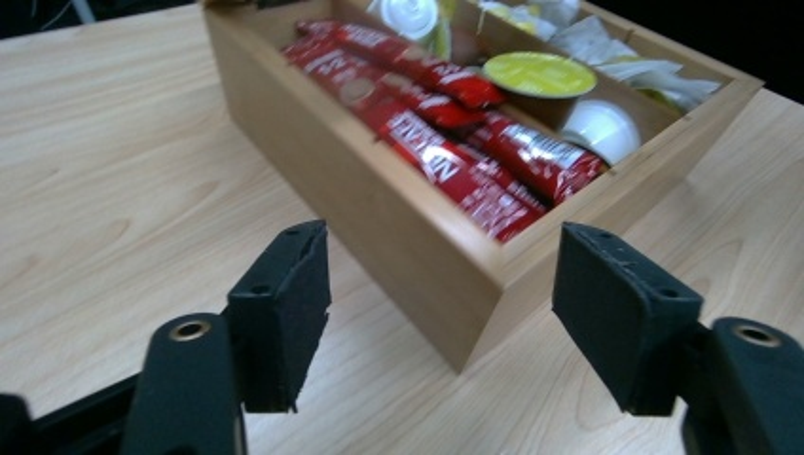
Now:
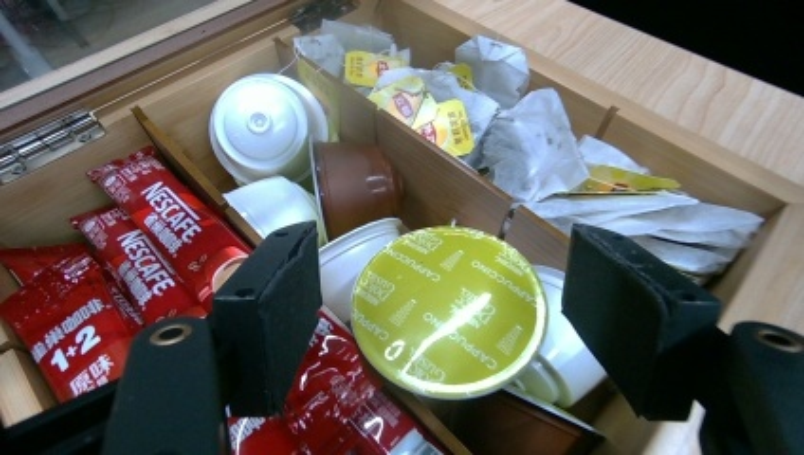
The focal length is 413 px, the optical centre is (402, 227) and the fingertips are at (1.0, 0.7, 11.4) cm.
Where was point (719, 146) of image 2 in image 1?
[697, 53]
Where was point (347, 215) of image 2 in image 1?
[463, 59]
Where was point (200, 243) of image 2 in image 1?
[387, 43]
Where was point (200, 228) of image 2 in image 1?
[385, 38]
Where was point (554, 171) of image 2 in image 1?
[593, 54]
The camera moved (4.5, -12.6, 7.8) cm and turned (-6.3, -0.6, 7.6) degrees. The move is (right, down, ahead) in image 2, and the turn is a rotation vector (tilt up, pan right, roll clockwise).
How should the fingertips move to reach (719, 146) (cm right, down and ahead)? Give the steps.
In image 1: (697, 53)
Lens distortion: small
Corrected for the turn = (697, 53) rotated by (6.3, 0.6, -7.6) degrees = (691, -46)
Shift in y = -46 - 146 = -192 px
Pixels from centre = -46 - 227 = -273 px
Depth = (focal length × move down - pixels from centre × move ahead) / shift = (413 × (-12.6) - (-273) × 7.8) / (-192) = (-5203.8 - (-2129.4)) / (-192) = -3074.4 / (-192) = 16.0 cm
Right of the camera = (x - centre x) × depth / focal length = (719 - 402) × 16.0 / 413 = 12.3 cm
Down from the camera = (y - centre y) × depth / focal length = (146 - 227) × 16.0 / 413 = -3.1 cm
Offset = (right, down, depth) - fingertips = (12.3, -3.1, 16.0) - (1.0, 0.7, 11.4) = (11.3, -3.8, 4.6) cm
Between the fingers? no
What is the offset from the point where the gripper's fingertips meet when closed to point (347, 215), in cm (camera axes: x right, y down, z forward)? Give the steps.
In image 1: (463, 59)
Lens distortion: small
Corrected for the turn = (463, 59) rotated by (6.3, 0.6, -7.6) degrees = (444, -4)
Shift in y = -4 - 215 = -219 px
Pixels from centre = -4 - 227 = -231 px
Depth = (focal length × move down - pixels from centre × move ahead) / shift = (413 × (-12.6) - (-231) × 7.8) / (-219) = (-5203.8 - (-1801.8)) / (-219) = -3402 / (-219) = 15.5 cm
Right of the camera = (x - centre x) × depth / focal length = (347 - 402) × 15.5 / 413 = -2.1 cm
Down from the camera = (y - centre y) × depth / focal length = (215 - 227) × 15.5 / 413 = -0.5 cm
Offset = (right, down, depth) - fingertips = (-2.1, -0.5, 15.5) - (1.0, 0.7, 11.4) = (-3.1, -1.2, 4.1) cm
Between the fingers? no
